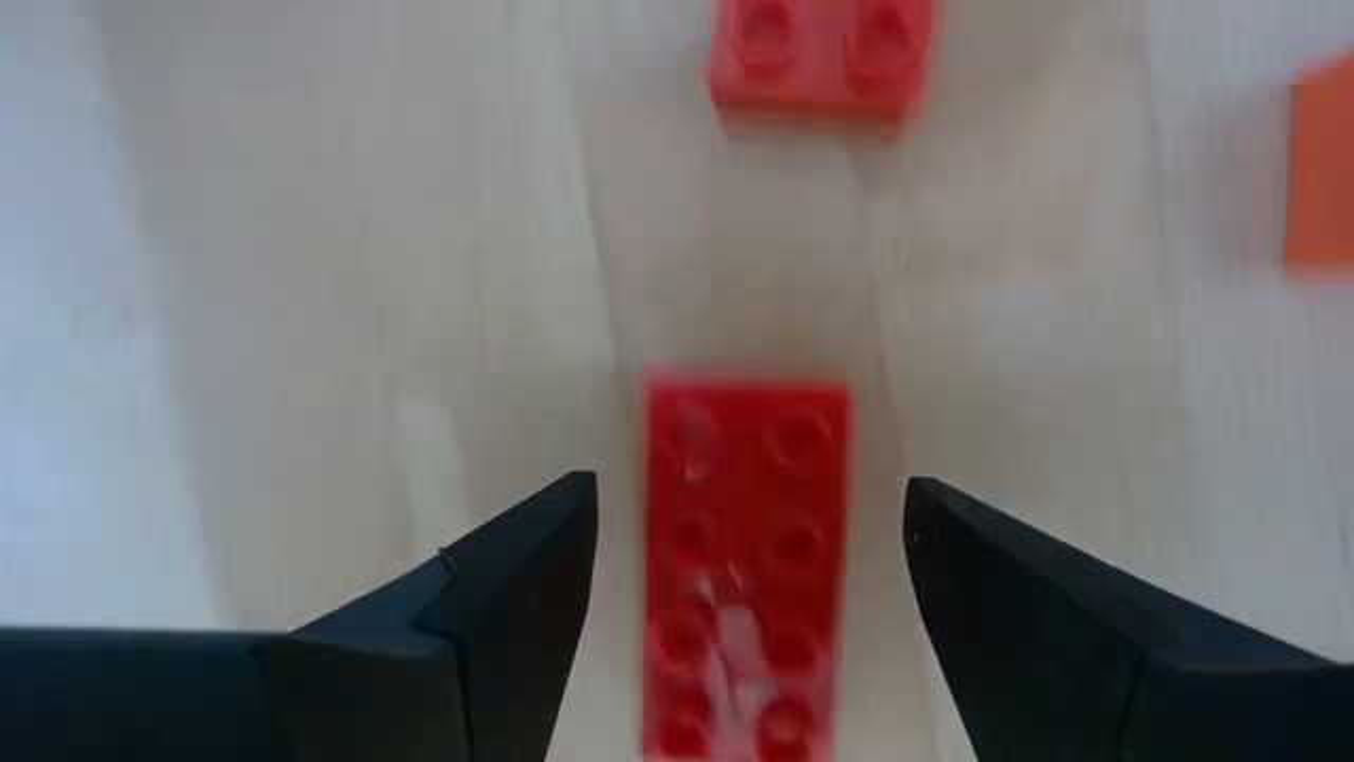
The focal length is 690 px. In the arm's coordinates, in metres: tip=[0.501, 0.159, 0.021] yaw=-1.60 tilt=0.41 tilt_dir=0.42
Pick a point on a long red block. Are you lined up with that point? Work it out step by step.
Long red block: at (745, 561)
Spot straight below the gripper: (746, 507)
Offset right in the picture ≈ 0.001 m
Offset up in the picture ≈ -0.007 m
Picture right, in the arm's axes = (cos(yaw), sin(yaw)) = (cos(-1.60), sin(-1.60)) = (-0.029, -1.000)
Picture up, in the arm's axes = (-sin(yaw), cos(yaw)) = (1.000, -0.029)
Move = offset right * picture right + offset up * picture up = 0.001 * (-0.029, -1.000) + (-0.007) * (1.000, -0.029) = (-0.007, -0.001) m
Target = tip + move = (0.501, 0.159) + (-0.007, -0.001) = (0.494, 0.158) m
Length of the move = sqrt((-0.007)^2 + (-0.001)^2) = 0.007 m
Lined up (within 0.02 m)? 0.007 < 0.02, so yes
